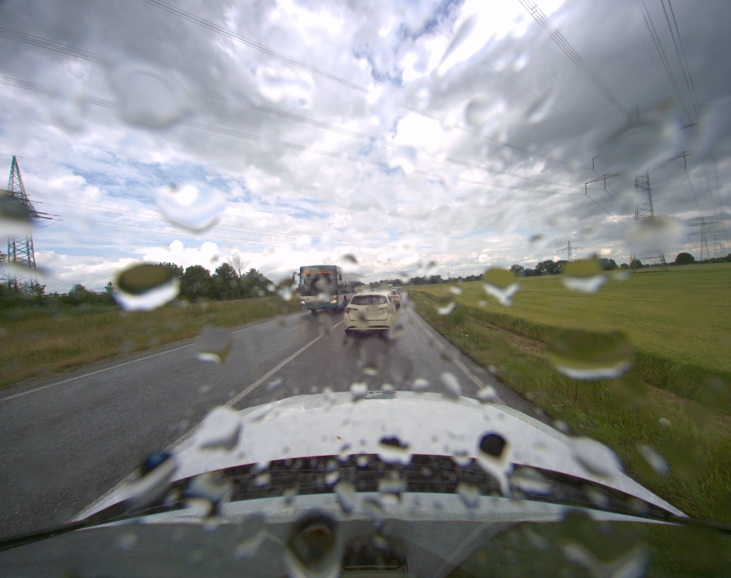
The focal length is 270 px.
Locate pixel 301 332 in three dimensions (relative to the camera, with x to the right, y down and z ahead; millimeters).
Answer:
(-2573, 1628, 10136)

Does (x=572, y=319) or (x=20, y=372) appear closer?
(x=20, y=372)

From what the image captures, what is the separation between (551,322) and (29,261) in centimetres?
6850

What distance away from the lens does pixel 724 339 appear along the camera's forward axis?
7791 millimetres

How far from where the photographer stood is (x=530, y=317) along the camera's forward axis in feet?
44.9

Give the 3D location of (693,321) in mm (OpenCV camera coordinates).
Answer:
(12612, 1325, 10680)

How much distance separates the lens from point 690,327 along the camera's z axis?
9636 mm

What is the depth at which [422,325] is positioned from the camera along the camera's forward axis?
11148 millimetres

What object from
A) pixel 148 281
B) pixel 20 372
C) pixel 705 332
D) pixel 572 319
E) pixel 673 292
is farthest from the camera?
pixel 148 281

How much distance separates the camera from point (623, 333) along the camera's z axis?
9451mm

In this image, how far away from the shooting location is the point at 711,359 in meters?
5.79

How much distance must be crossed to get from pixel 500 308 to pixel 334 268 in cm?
1160

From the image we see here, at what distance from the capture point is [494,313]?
15752mm

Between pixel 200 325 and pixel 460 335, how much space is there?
12.0 m

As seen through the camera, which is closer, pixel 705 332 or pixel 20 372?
pixel 20 372

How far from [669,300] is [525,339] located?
15.8 metres

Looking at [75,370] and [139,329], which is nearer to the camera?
[75,370]

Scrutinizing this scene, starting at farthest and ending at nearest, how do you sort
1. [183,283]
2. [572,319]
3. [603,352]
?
[183,283] → [572,319] → [603,352]

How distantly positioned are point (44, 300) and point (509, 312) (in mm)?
60044

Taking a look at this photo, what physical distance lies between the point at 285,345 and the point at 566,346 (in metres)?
9.21

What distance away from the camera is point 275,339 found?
336 inches

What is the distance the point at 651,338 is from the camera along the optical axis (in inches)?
325

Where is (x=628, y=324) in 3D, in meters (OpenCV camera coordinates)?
(10.10, 1.44, 10.71)
